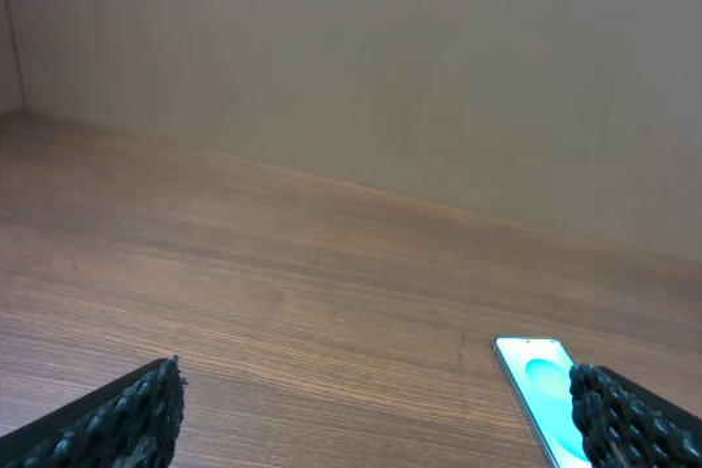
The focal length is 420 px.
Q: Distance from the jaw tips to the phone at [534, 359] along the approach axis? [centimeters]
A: About 21.3 cm
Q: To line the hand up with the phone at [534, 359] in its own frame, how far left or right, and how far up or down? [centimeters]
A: 13.0 cm to the right; 18.7 cm down
